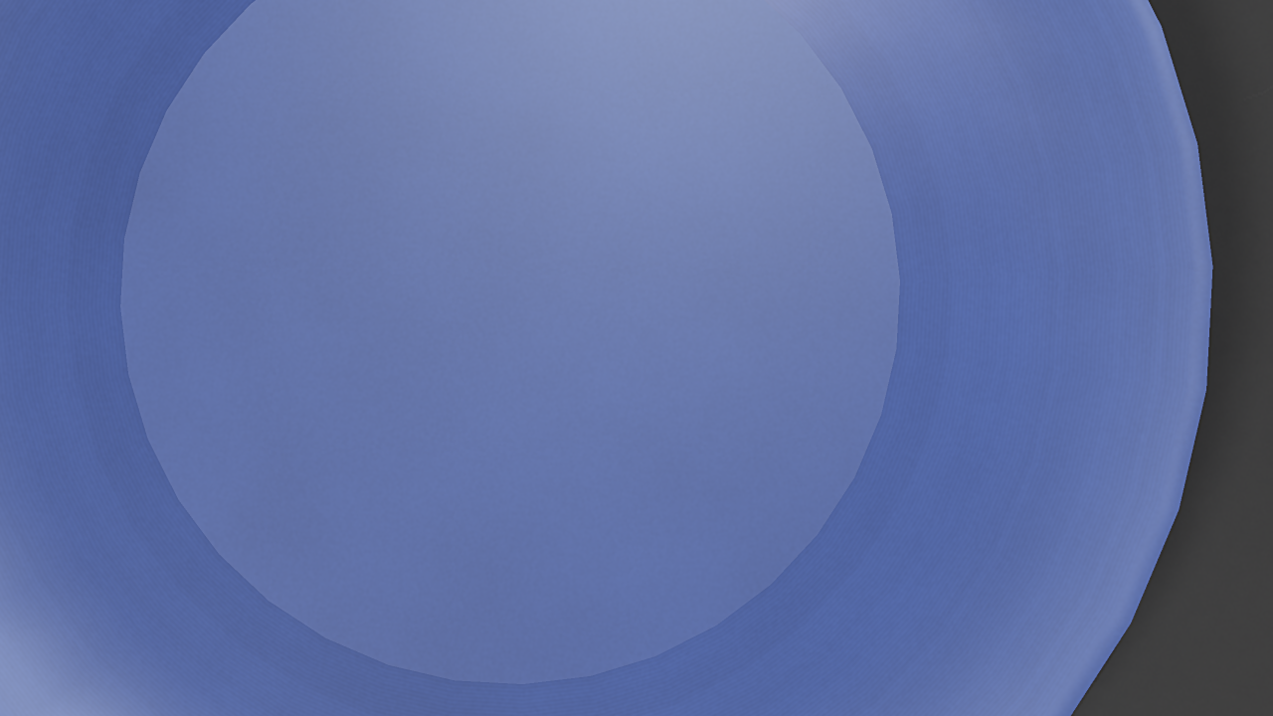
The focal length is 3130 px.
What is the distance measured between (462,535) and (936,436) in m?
0.072

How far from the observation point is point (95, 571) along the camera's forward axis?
0.462m

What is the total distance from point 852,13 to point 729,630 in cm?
9.4

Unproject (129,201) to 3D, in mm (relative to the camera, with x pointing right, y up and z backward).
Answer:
(-76, 23, -469)

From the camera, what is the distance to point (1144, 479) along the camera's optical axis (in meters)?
0.453

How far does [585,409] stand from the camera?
468mm

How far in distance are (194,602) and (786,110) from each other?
0.376ft

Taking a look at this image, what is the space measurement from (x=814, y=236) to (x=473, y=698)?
86mm

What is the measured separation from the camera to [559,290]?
46.9cm

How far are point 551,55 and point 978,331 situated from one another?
0.076 meters

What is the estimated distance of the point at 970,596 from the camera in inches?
18.07

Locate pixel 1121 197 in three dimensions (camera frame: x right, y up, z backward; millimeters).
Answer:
(71, 23, -456)

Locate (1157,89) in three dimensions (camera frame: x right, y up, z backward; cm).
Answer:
(7.5, 3.9, -45.4)

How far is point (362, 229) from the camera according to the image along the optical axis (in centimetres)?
46.9

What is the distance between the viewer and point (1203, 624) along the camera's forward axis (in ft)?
1.548

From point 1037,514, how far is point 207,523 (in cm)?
12.3

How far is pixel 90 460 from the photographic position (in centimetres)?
46.5

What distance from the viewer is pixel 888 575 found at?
46.3 centimetres
